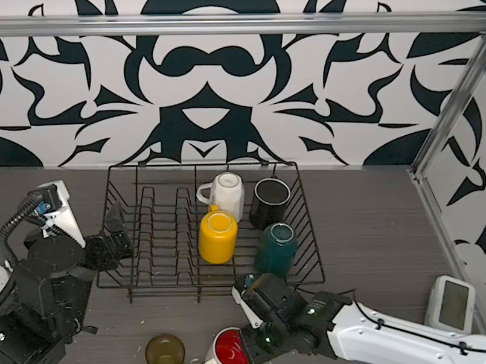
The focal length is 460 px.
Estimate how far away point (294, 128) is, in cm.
117.9
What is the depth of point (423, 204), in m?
1.19
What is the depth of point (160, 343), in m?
0.84
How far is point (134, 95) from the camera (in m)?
1.11
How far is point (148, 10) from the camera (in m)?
0.94
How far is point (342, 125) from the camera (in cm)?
117.6
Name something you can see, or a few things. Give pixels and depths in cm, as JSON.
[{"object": "cream mug dark green outside", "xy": [278, 240], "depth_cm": 92.1}, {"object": "black mug", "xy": [271, 196], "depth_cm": 101.8}, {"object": "yellow mug", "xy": [218, 228], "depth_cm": 95.8}, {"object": "white faceted mug", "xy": [227, 189], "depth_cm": 101.2}, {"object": "white digital thermometer display", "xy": [446, 300], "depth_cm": 93.3}, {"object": "black wire dish rack", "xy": [214, 224], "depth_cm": 96.0}]
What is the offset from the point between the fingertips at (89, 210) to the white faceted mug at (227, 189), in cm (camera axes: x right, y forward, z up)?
23.9, 31.9, 5.1
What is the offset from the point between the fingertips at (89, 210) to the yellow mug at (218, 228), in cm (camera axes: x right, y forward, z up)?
21.6, 26.4, -3.4
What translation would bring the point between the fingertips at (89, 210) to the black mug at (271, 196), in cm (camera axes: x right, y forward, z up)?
33.9, 32.5, 3.6
